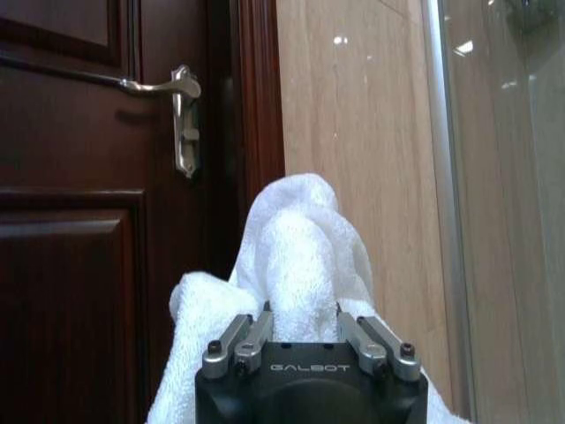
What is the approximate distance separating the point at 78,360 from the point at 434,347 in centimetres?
73.2

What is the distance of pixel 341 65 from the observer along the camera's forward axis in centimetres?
59.4

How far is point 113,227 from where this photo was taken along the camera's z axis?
43.7cm

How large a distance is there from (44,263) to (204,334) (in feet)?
1.110

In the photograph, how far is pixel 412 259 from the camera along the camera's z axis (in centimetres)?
68.2

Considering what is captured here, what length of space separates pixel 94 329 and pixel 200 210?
20.5 cm

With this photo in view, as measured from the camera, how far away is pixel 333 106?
0.572 metres

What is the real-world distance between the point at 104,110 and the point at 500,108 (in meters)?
1.240

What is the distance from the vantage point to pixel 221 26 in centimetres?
50.4

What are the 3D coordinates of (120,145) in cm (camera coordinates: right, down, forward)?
(-25.9, -8.2, 44.9)

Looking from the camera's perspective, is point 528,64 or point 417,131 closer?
point 417,131

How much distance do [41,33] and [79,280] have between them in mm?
265

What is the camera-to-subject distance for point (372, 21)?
66.6 centimetres

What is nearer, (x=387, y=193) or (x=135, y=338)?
(x=135, y=338)

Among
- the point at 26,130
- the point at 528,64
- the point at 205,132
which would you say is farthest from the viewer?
the point at 528,64

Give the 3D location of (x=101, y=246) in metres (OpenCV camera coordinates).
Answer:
(-0.275, 0.035, 0.428)

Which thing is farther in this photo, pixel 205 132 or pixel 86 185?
pixel 205 132

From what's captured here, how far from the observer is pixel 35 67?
1.306 feet

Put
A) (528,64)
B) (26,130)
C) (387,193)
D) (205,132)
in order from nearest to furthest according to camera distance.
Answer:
(26,130) < (205,132) < (387,193) < (528,64)

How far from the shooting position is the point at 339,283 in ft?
0.757

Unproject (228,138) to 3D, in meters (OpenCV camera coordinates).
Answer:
(-0.098, -0.097, 0.485)

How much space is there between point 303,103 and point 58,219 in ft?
1.329

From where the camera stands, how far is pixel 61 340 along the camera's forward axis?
0.395m
